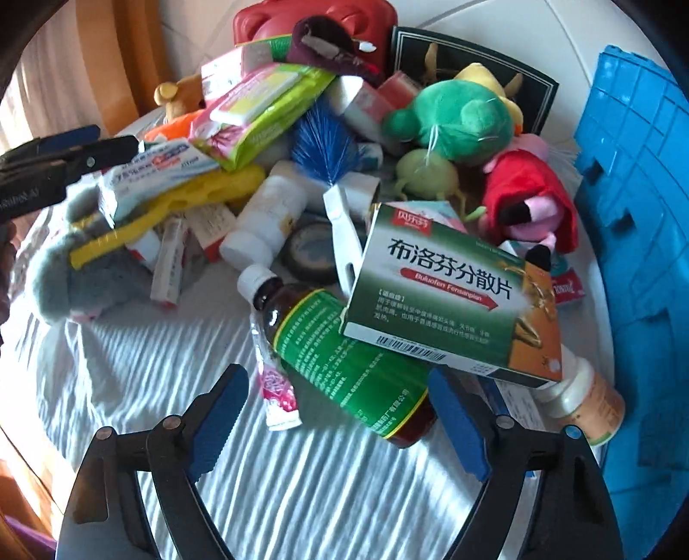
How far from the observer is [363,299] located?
12.5 cm

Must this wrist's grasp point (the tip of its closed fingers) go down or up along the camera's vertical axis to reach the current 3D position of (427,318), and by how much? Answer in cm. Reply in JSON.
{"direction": "up", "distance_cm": 2.4}

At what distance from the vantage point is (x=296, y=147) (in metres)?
0.209

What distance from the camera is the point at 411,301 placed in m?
0.127

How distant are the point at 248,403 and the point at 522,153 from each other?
324 mm

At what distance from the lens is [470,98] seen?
0.566 ft

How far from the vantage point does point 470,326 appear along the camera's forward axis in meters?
0.124

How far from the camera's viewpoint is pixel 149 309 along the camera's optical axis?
0.190 m

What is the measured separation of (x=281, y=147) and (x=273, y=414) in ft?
0.750

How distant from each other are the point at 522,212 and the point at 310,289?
0.185 metres

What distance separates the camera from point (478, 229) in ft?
0.738

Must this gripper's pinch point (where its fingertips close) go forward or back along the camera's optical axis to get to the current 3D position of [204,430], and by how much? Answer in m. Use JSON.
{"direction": "back", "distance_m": 0.061}

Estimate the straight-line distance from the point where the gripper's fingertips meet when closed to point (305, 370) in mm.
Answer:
22

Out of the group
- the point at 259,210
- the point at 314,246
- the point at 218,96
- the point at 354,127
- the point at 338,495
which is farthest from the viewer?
the point at 218,96

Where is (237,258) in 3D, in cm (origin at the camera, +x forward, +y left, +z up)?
(18.6, 7.5, 2.6)

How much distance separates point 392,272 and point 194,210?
18.1cm

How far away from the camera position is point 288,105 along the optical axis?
0.646 ft

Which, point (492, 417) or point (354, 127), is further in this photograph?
point (354, 127)

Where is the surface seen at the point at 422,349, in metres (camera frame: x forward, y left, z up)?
(0.121, -0.040, -0.026)

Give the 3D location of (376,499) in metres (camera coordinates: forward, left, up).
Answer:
(0.129, -0.023, -0.128)

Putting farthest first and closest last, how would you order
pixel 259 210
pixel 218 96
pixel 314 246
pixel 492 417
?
1. pixel 218 96
2. pixel 314 246
3. pixel 259 210
4. pixel 492 417

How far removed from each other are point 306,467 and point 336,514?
0.038m

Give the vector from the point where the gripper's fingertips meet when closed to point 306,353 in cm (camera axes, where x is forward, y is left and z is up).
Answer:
(0.7, 1.8, 0.6)

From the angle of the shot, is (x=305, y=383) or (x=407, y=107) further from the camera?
(x=407, y=107)

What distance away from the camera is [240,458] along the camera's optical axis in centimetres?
13.9

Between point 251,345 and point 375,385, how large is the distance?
9.8 cm
